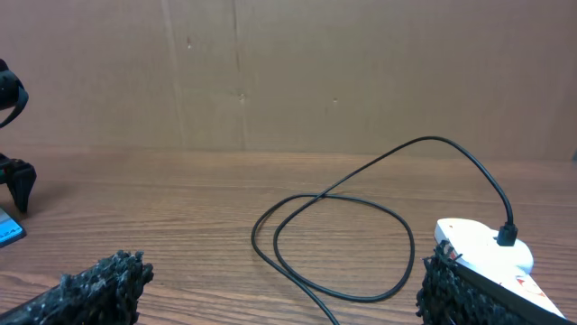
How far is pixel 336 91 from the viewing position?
58.2cm

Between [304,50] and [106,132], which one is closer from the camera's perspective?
[304,50]

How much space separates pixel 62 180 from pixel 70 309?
0.617 meters

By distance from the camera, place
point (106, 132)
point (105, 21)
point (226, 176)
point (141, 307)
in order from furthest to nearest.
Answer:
point (106, 132) → point (105, 21) → point (226, 176) → point (141, 307)

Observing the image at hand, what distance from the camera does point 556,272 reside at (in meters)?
0.326

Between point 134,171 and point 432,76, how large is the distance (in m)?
0.601

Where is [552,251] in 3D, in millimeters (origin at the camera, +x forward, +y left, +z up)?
(355, -326, -110)

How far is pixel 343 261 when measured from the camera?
0.349 metres

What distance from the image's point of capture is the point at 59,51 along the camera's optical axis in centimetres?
62.1

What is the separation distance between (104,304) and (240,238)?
32.2cm

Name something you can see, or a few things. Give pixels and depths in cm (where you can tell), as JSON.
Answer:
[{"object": "socket", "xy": [483, 248], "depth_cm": 28.4}, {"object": "cable", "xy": [281, 229]}, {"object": "brown cardboard wall", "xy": [270, 73], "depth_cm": 58.6}]

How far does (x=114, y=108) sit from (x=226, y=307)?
55.8cm

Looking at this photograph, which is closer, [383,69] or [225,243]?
[225,243]

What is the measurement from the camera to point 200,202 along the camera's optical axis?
0.471m

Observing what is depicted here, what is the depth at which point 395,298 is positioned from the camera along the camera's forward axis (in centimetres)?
30.0

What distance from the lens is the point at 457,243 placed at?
0.989 ft

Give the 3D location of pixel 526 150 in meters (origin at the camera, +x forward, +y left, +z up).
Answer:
(0.582, -0.484, 0.022)

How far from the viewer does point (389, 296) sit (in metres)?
0.302
